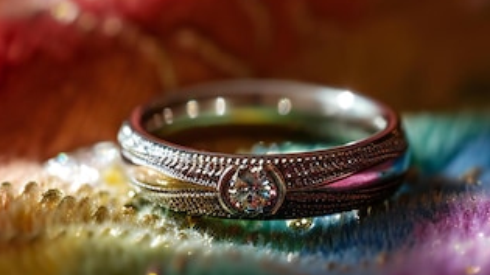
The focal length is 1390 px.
**Question:** Depth estimate for the gemstone setting near (x=251, y=190), please. Round it. Reply in plain English.
**Answer:** Its depth is about 10 cm.

**Question:** The silver ring near (x=265, y=151) — real length? Round it. Reply in plain English.
**Answer:** 2 cm end to end.

